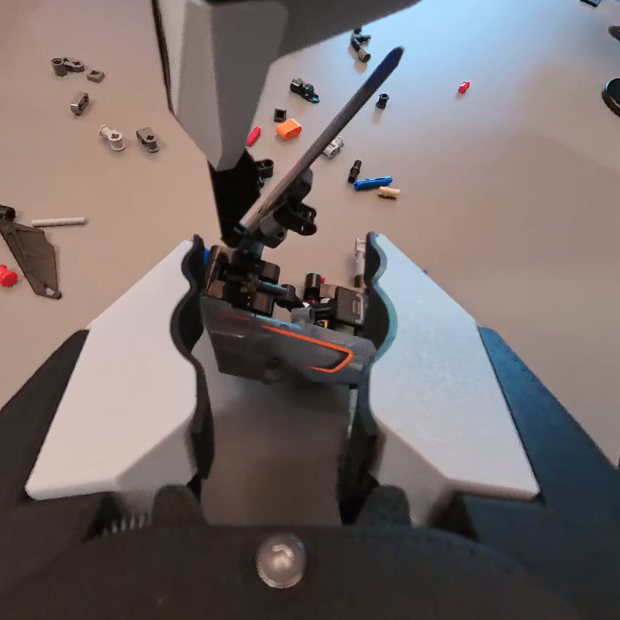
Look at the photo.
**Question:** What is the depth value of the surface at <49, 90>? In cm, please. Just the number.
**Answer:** 22.7

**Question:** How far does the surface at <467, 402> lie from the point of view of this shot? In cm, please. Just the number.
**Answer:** 7.7

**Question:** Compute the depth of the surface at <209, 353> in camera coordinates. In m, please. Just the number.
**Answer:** 0.179

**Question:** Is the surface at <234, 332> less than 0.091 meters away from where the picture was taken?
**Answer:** Nope

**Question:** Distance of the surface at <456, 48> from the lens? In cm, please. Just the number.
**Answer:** 33.5

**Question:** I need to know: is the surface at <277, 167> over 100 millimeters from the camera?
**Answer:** Yep

